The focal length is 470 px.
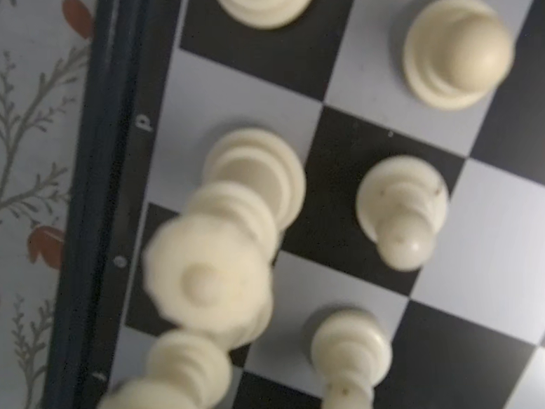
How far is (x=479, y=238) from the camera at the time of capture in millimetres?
85

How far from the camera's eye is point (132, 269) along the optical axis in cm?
10.0

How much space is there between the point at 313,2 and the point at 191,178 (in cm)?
3.7

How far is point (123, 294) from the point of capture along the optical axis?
102 millimetres

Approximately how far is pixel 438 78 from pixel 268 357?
0.201ft

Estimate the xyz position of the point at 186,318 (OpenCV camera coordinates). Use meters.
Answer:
(-0.009, 0.012, 0.053)

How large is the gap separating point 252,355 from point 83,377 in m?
0.040

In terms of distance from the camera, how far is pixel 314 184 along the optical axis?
0.290ft

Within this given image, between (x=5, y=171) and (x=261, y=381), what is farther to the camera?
(x=5, y=171)

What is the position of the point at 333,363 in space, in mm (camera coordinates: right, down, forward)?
(12, 28, 85)

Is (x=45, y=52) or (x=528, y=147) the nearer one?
(x=528, y=147)

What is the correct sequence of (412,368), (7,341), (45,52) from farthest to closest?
(7,341)
(45,52)
(412,368)

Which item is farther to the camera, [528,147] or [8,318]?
[8,318]

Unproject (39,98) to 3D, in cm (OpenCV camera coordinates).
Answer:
(-5.3, -2.2, 11.7)

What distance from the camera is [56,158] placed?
0.120 metres

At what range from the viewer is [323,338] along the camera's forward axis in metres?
0.090

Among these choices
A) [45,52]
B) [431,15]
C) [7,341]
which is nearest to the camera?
[431,15]

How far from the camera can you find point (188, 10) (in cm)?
8.6

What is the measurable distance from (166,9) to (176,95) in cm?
1.3

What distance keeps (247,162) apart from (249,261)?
30mm

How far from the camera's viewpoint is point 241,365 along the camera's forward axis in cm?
10.1

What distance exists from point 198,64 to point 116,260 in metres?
0.041

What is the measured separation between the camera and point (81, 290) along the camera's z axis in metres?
0.102
